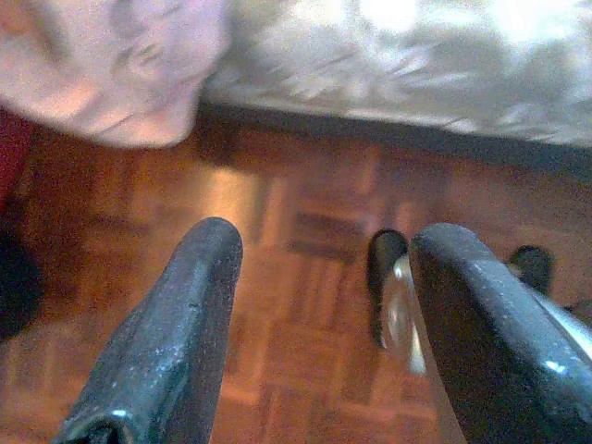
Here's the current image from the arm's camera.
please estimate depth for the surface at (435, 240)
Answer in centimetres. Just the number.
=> 9.3
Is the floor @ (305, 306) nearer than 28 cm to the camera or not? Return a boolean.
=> False
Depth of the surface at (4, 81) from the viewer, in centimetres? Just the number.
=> 33.5
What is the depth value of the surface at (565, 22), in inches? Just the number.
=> 9.8
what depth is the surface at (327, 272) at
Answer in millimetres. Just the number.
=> 666
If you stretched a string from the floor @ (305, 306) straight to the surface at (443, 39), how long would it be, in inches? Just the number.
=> 19.7
